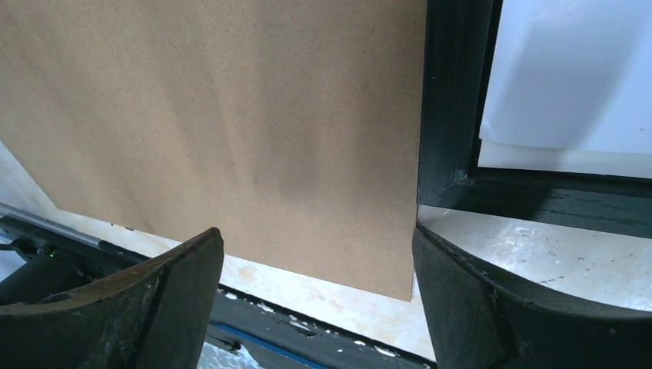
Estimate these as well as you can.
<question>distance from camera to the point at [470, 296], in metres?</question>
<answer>0.090 m</answer>
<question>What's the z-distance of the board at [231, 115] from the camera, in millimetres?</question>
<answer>146 mm</answer>
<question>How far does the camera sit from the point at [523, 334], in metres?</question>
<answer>0.066 m</answer>
